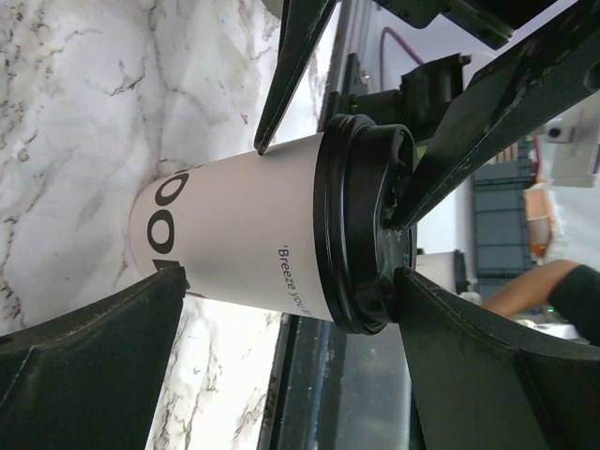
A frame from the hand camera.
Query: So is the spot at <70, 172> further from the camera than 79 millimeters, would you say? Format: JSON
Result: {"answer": true}
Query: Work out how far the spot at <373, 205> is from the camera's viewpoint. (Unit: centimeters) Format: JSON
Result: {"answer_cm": 11.7}
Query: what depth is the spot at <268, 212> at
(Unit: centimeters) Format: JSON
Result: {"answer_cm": 13.1}
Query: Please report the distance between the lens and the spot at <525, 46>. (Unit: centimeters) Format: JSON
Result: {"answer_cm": 11.5}
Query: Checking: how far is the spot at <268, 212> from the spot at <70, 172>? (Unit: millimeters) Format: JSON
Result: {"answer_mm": 87}
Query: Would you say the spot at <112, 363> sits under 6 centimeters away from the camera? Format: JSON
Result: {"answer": false}
